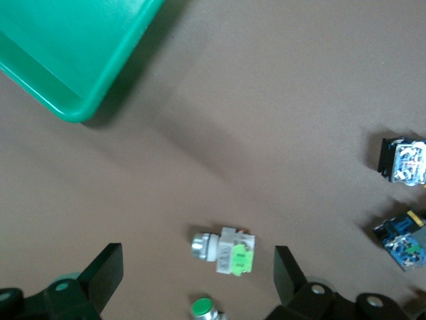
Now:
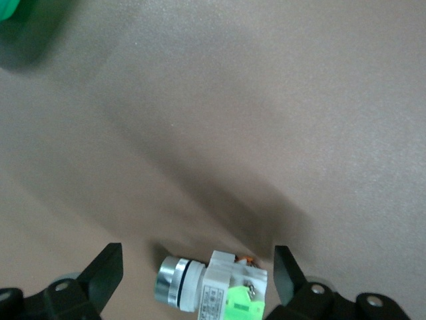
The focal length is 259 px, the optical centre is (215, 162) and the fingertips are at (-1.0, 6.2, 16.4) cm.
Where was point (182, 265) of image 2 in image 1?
[206, 236]
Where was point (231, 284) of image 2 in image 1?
[234, 244]
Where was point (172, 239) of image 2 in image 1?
[198, 222]
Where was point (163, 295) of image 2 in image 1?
[196, 254]
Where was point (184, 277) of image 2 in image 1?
[208, 243]
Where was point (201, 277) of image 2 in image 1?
[217, 242]
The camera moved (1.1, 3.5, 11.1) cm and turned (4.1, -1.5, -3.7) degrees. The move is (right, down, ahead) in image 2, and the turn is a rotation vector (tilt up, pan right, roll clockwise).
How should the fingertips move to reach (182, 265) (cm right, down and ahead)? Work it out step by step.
In image 1: (206, 236)
Lens distortion: small
With the camera's turn undone = (206, 236) rotated by (-4.1, 1.5, 3.7) degrees = (207, 256)
Shift in x = 207 - 182 = 25 px
Pixels from centre = 207 - 215 = -8 px
Depth = (focal length · move right - pixels from centre · move ahead) / shift = (259 · 1.1 - (-8) · 11.1) / 25 = (284.9 - (-88.8)) / 25 = 373.7 / 25 = 14.9 cm
Right of the camera = (x - centre x) · depth / focal length = (182 - 215) · 14.9 / 259 = -1.9 cm
Down from the camera = (y - centre y) · depth / focal length = (265 - 162) · 14.9 / 259 = 5.9 cm
From the fingertips = (right, down, depth) - fingertips = (-1.9, 5.9, 14.9) - (-1.0, 6.2, 16.4) = (-0.9, -0.3, -1.5) cm
If I closed now, would that point be between the fingertips? yes
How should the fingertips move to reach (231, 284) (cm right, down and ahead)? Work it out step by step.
In image 1: (234, 244)
Lens distortion: small
With the camera's turn undone = (234, 244) rotated by (-4.1, 1.5, 3.7) degrees = (235, 266)
Shift in y = 266 - 284 = -18 px
Pixels from centre = 266 - 162 = 104 px
Depth = (focal length · move down - pixels from centre · move ahead) / shift = (259 · 3.5 - 104 · 11.1) / (-18) = (906.5 - 1154.4) / (-18) = -247.9 / (-18) = 13.8 cm
Right of the camera = (x - centre x) · depth / focal length = (231 - 215) · 13.8 / 259 = 0.9 cm
Down from the camera = (y - centre y) · depth / focal length = (284 - 162) · 13.8 / 259 = 6.5 cm
From the fingertips = (right, down, depth) - fingertips = (0.9, 6.5, 13.8) - (-1.0, 6.2, 16.4) = (1.9, 0.3, -2.6) cm
If I closed now, would that point be between the fingertips? maybe
